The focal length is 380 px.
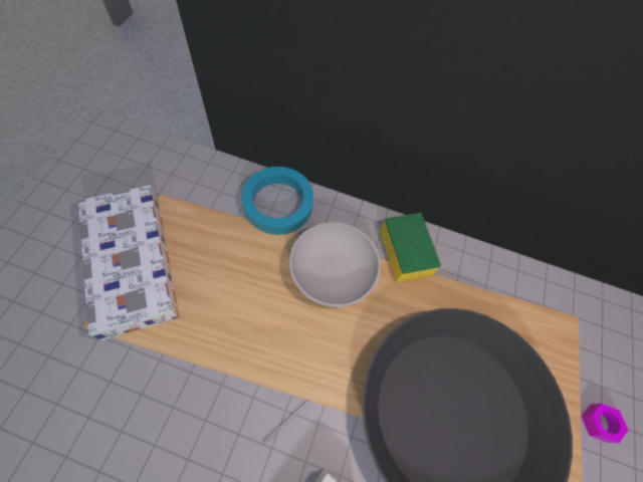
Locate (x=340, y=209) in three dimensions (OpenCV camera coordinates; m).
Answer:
(0.029, -0.049, 0.587)

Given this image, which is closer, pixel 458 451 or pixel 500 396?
pixel 458 451

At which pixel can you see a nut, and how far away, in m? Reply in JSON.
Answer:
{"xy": [612, 420], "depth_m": 0.471}

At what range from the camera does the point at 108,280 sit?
1.546ft

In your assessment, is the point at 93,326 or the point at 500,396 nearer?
the point at 93,326

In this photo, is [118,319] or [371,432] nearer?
[371,432]

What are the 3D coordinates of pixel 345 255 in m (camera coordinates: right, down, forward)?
(0.034, 0.021, 0.547)

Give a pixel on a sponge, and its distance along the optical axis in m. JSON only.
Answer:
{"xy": [409, 247], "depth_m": 0.521}

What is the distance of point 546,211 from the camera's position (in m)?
0.906

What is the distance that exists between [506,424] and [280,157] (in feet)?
2.786

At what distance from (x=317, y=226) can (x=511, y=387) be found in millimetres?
326

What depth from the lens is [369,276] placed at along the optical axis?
521mm

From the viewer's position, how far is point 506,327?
1.557ft

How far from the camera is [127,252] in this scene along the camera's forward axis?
1.606 ft

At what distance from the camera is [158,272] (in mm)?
481

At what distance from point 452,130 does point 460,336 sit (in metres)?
0.474

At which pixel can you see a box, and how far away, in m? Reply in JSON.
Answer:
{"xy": [126, 263], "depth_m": 0.483}

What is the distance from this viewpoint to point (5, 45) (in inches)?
77.74

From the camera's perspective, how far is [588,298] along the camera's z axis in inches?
21.74

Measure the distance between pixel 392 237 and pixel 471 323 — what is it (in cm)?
15.1
